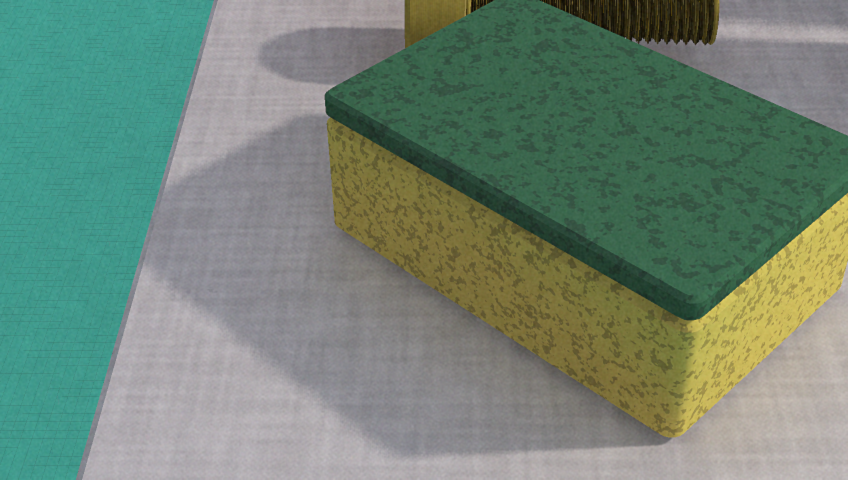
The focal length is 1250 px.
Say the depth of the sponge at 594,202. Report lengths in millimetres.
239 millimeters
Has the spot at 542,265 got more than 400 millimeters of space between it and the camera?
no
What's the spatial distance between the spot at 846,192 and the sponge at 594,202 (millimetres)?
52 millimeters
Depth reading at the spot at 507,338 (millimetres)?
265 millimeters
